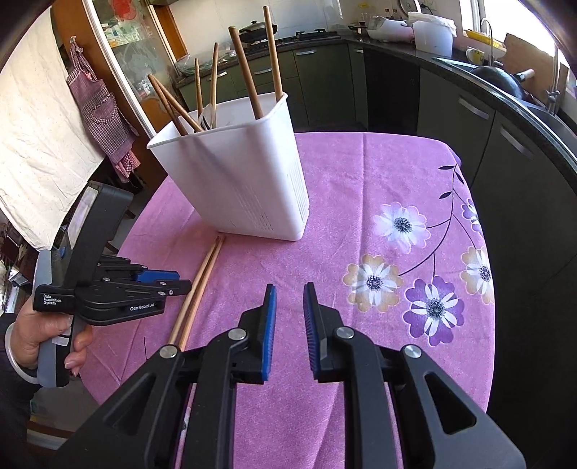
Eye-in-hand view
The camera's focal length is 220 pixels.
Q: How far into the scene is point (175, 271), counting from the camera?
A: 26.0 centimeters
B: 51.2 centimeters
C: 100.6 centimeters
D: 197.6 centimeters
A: A
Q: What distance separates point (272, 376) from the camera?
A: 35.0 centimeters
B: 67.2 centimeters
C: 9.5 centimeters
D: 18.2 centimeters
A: D
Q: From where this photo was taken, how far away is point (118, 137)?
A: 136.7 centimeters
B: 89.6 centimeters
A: B
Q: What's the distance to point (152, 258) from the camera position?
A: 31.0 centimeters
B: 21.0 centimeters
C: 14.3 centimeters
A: A
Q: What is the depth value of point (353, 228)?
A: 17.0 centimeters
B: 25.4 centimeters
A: B
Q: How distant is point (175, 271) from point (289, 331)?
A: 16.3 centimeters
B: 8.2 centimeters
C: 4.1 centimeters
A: A
